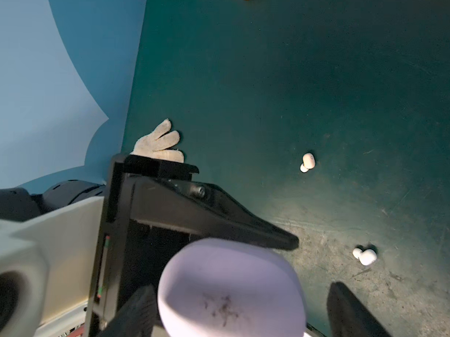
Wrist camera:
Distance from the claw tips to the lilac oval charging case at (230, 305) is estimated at 3 mm.
